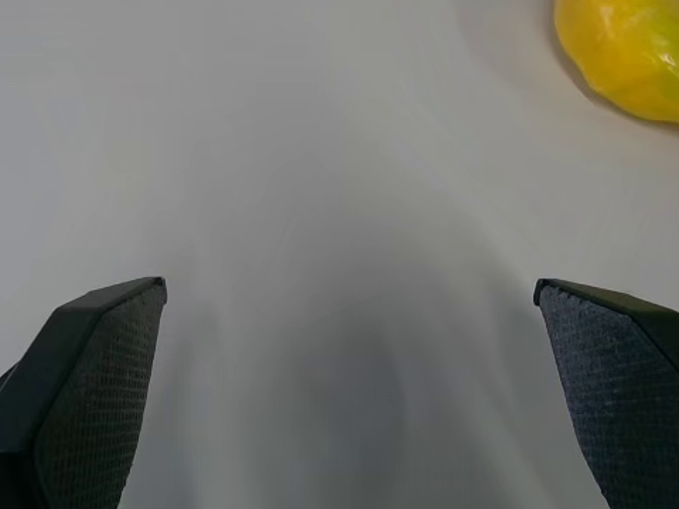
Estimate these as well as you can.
- farther-by the surface at [449, 200] vs the surface at [249, 349]: 0.028 meters
- the surface at [600, 317] distance from viewpoint: 0.085 meters
- the surface at [280, 499] range from camera: 0.109 meters
- closest to lens, the surface at [235, 474] or the surface at [386, 225]: the surface at [235, 474]
- depth of the surface at [449, 296]: 0.137 meters
